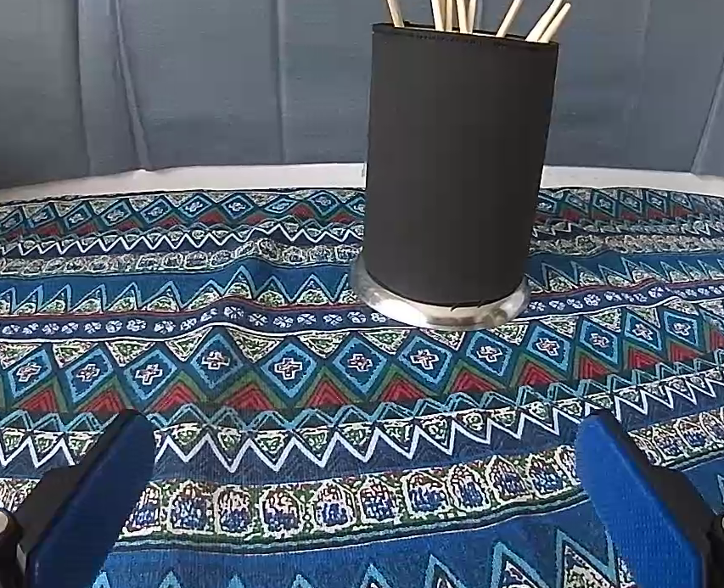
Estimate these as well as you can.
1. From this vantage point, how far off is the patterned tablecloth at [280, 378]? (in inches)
10.2
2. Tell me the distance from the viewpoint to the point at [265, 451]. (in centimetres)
21.6
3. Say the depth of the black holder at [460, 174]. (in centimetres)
26.3
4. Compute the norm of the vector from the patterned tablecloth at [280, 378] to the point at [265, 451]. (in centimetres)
5.0
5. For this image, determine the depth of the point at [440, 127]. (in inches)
9.9
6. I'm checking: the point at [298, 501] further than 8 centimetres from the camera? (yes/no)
yes
